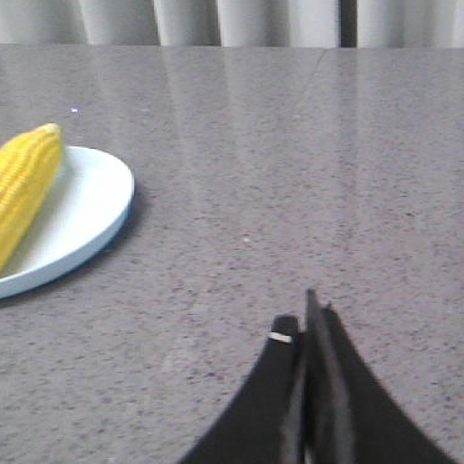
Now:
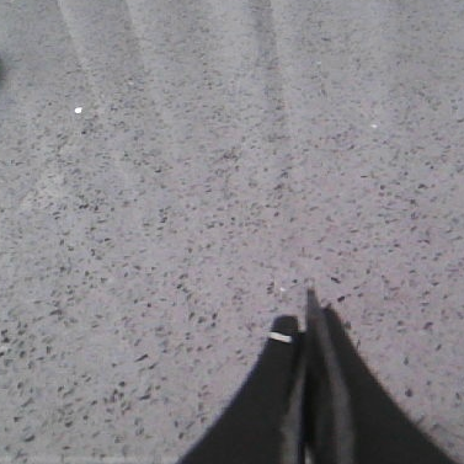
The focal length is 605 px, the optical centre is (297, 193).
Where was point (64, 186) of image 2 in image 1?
[196, 350]
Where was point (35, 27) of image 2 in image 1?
[165, 158]
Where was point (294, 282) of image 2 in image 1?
out of view
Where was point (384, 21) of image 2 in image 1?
[462, 203]
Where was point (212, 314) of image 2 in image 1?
out of view
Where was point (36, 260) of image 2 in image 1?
[178, 426]
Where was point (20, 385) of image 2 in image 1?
out of view
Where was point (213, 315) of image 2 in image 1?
out of view
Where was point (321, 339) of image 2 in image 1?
on the gripper
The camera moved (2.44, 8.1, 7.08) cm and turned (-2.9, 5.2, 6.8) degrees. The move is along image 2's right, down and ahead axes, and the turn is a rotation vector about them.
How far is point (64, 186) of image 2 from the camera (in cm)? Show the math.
Same point in image 1: (196, 350)
Lens distortion: small
With the camera's turn undone = (196, 350) rotated by (2.9, -5.2, -6.8) degrees = (158, 334)
Shift in y = 334 - 186 = 148 px
Pixels from centre = 334 - 193 = 141 px
Depth = (focal length * move down - pixels from centre * move ahead) / shift = (605 * 8.1 - 141 * 7.08) / 148 = (4900.5 - 998.28) / 148 = 3902.22 / 148 = 26.4 cm
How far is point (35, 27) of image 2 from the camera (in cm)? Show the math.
Same point in image 1: (165, 158)
Lens distortion: small
With the camera's turn undone = (165, 158) rotated by (2.9, -5.2, -6.8) degrees = (100, 146)
Shift in y = 146 - 27 = 119 px
Pixels from centre = 146 - 193 = -47 px
Depth = (focal length * move down - pixels from centre * move ahead) / shift = (605 * 8.1 - (-47) * 7.08) / 119 = (4900.5 - (-332.76)) / 119 = 5233.26 / 119 = 44.0 cm
